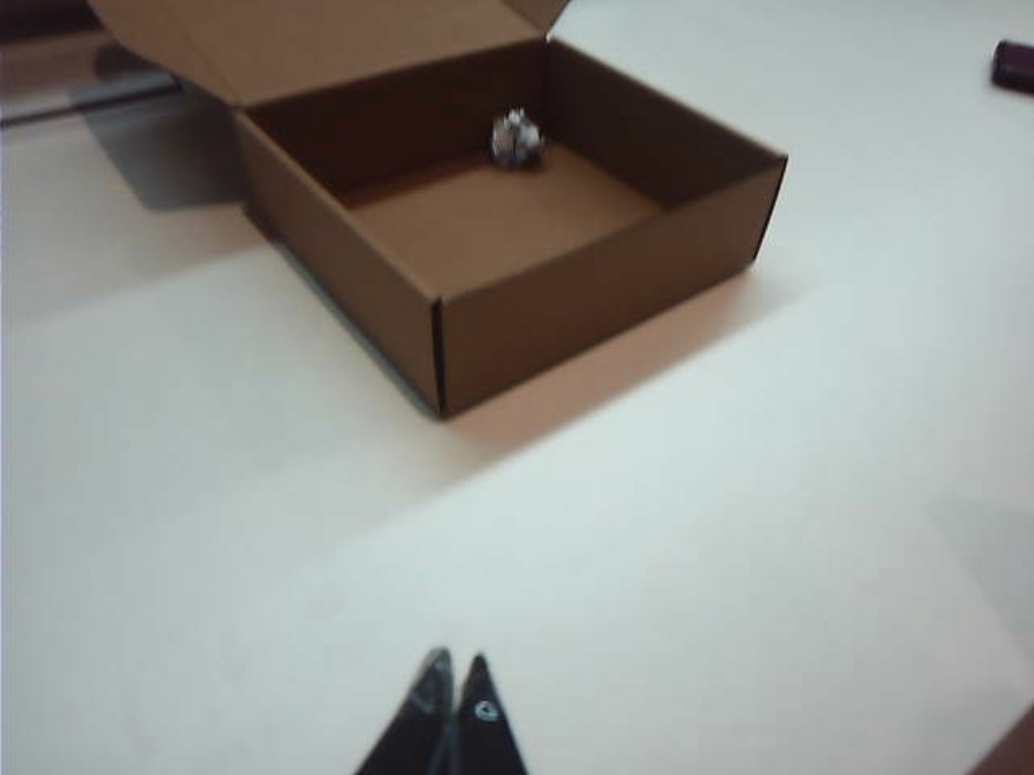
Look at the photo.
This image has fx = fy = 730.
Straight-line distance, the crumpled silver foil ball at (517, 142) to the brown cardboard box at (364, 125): 9 cm.
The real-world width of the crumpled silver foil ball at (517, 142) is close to 3 cm.
